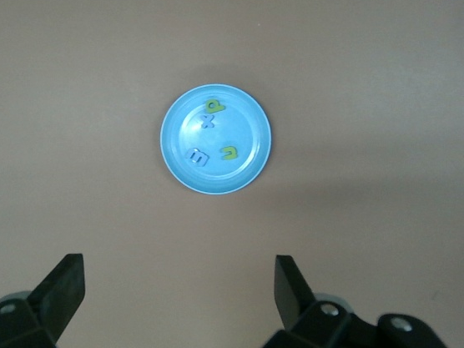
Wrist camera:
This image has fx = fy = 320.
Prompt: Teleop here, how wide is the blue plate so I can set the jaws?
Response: 20.0 cm

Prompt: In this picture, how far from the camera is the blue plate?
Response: 60.5 cm

